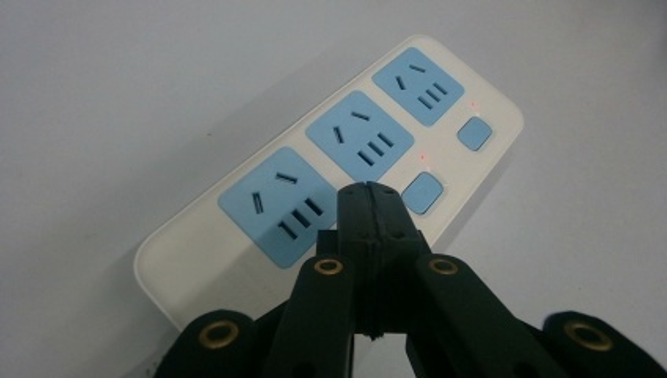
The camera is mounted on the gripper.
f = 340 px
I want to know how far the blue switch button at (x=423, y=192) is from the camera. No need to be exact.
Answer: about 135 mm
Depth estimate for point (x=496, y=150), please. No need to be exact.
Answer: about 151 mm
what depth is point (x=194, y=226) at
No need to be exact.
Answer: about 112 mm
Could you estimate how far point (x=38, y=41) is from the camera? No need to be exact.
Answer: about 160 mm
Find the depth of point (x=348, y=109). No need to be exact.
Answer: about 142 mm
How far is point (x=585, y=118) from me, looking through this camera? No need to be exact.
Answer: about 211 mm
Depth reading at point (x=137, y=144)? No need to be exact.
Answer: about 151 mm
